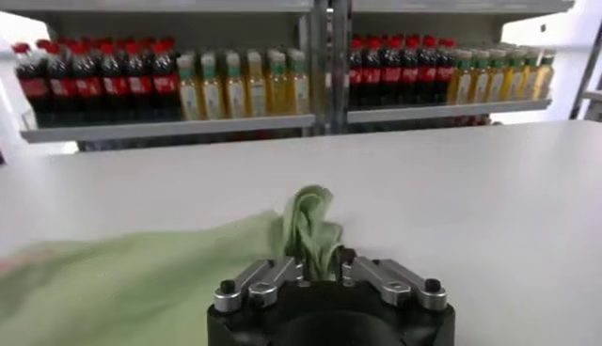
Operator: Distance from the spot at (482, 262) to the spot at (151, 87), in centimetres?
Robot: 98
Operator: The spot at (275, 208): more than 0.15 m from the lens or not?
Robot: Yes
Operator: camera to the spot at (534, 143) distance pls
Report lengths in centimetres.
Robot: 57
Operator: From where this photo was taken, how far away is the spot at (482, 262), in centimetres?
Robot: 28
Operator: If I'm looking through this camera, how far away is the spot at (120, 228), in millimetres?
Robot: 325
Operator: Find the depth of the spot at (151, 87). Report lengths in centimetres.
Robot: 95
